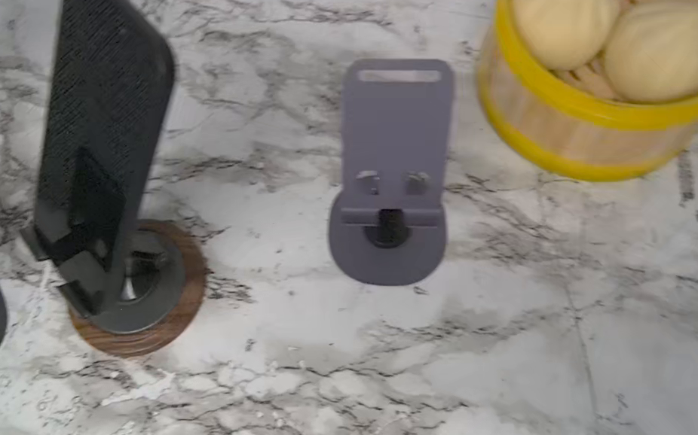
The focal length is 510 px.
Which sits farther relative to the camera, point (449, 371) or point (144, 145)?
point (449, 371)

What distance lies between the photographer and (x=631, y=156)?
1.173 ft

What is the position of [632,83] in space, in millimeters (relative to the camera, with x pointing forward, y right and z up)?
(363, 191, 81)

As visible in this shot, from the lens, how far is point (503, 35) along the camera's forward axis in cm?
36.5

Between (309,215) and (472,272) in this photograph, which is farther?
(309,215)

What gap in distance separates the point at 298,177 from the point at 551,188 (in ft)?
0.612

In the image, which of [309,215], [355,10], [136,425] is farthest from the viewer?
[355,10]

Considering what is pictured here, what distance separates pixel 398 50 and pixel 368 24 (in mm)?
38

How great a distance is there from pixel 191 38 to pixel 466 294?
0.317 meters

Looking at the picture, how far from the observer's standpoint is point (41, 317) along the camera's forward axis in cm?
34.0

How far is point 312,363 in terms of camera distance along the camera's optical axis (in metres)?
0.319

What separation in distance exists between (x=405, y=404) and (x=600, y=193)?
0.668ft

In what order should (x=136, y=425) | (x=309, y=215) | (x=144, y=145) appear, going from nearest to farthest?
(x=144, y=145) → (x=136, y=425) → (x=309, y=215)

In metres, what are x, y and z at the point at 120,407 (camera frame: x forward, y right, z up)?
(0.308, -0.147, -0.114)

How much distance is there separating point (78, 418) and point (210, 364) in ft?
0.290

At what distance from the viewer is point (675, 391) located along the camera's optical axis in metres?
0.304

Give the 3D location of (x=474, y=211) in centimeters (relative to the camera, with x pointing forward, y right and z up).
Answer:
(37.2, 9.0, 0.2)

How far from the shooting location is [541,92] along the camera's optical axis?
0.345 metres

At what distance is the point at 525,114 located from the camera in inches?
14.44

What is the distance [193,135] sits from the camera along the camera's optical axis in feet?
1.359

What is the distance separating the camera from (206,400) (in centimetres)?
30.8

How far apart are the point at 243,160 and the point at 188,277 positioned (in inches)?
4.02

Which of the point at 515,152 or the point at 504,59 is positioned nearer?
the point at 504,59
